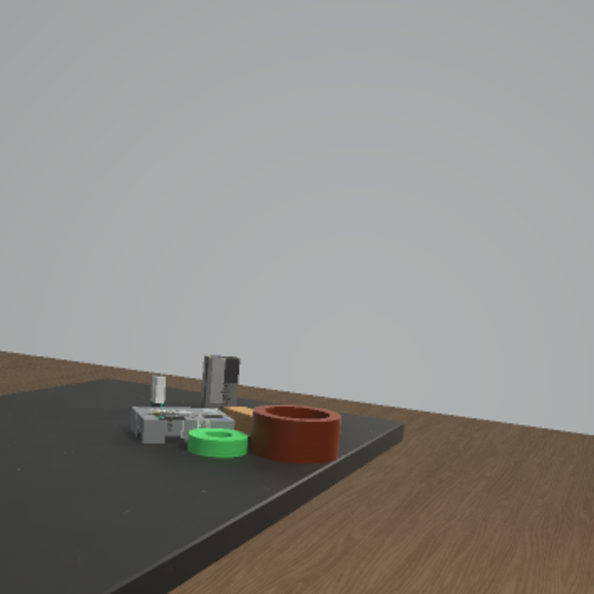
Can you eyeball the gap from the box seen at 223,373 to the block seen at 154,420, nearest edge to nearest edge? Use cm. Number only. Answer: 8
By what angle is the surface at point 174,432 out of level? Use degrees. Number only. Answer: 90
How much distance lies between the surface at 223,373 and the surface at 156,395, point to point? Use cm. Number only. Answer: 10
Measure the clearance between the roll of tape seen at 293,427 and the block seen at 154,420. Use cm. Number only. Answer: 3
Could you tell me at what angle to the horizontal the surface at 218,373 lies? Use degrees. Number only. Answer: 90
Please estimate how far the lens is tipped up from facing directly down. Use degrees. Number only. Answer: 88
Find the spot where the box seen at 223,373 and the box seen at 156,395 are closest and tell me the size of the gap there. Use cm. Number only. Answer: 6
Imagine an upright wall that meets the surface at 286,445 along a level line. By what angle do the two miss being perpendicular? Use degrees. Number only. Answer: 90
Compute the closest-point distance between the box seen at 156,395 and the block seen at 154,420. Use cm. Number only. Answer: 6
